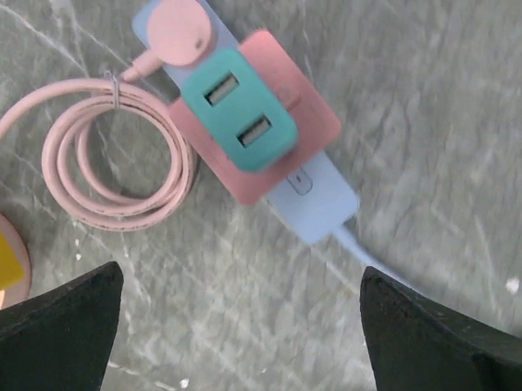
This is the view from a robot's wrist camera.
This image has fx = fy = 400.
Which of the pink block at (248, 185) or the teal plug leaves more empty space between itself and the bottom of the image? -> The teal plug.
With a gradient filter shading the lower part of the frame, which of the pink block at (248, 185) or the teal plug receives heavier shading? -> The pink block.
